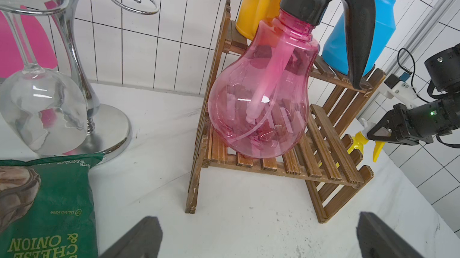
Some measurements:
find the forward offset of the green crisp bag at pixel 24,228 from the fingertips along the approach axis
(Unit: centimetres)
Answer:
8.7 centimetres
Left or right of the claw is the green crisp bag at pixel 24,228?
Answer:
Left
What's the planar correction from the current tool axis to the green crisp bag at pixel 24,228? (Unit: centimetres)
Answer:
Left by 25.9 centimetres, down by 13.2 centimetres
